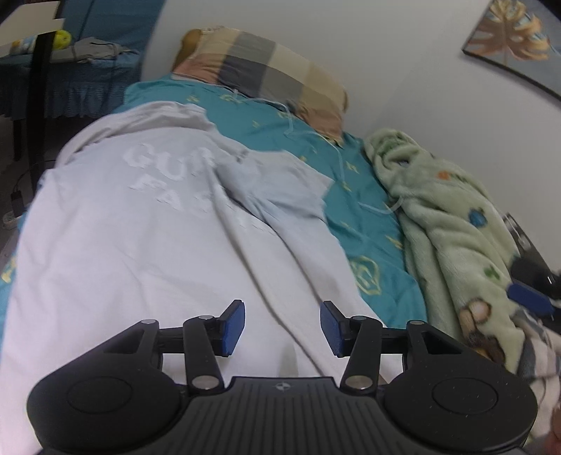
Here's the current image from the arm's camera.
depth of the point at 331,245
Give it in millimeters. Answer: Somewhere near 366 mm.
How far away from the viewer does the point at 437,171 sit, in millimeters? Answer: The point at 437,171 sits about 610 mm away.
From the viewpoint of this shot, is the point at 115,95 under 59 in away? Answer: Yes.
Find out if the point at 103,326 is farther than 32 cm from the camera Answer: No.
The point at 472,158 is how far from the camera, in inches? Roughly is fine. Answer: It's about 32 in away.
